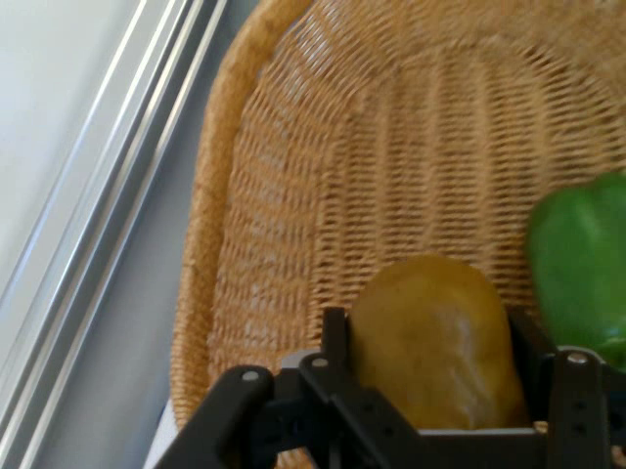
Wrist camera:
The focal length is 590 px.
Query: quick q: the point at (168, 31) farther from cam than the potato at pixel (437, 344)?
Result: Yep
Query: Give the pixel coordinates of the basket wall.
Result: (323, 166)
